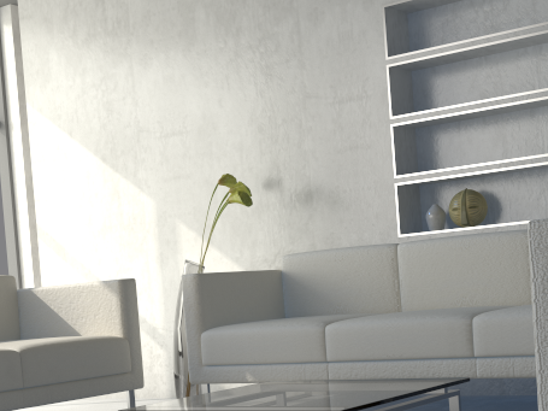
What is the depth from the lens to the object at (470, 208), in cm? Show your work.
Edges: (448, 208), (487, 208)
True size across the view ≈ 16.6 cm
Apparent size = 487 - 448 = 39 px
Focal length ≈ 1070 px
Distance from the camera = focal length × true size / apparent size = 1070 × 16.6 / 39 = 455.4 cm
